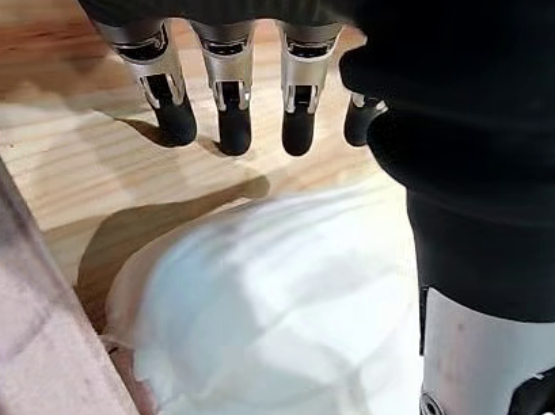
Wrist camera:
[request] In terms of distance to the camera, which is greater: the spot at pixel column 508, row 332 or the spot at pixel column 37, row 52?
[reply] The spot at pixel column 37, row 52
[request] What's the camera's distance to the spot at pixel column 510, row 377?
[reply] Approx. 6.9 cm
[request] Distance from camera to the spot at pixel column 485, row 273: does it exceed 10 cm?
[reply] No
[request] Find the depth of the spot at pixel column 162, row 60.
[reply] Approx. 13.1 cm
